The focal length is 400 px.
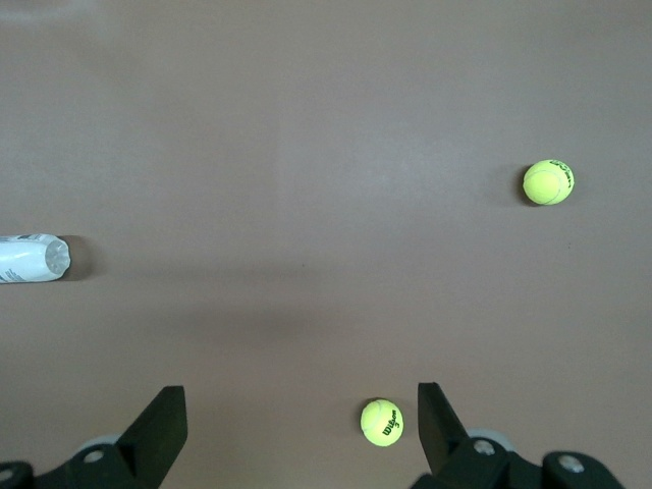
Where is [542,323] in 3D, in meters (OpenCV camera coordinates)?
(0.352, 0.127, 0.644)

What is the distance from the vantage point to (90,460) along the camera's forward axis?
0.101m

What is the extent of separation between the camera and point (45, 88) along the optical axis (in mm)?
621

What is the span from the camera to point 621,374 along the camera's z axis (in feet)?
2.132

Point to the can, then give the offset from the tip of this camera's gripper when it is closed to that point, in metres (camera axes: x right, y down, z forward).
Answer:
(31, 257), offset (-0.432, -0.043, 0.418)

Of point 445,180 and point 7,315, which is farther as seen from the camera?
point 7,315

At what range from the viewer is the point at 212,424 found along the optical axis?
67.9 centimetres

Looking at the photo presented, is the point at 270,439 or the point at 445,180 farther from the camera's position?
the point at 270,439

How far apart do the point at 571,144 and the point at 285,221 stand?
46.4cm

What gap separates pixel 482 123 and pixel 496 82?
6.6 centimetres

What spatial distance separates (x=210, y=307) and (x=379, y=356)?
293mm

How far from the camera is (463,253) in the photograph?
2.082ft

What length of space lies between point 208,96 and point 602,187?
63.8 cm

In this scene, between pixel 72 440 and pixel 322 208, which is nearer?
pixel 322 208

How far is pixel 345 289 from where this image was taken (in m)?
0.646

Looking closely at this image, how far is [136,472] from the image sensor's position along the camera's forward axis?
0.114 meters

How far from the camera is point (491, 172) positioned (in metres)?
0.619

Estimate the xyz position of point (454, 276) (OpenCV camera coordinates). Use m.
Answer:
(0.205, 0.049, 0.639)
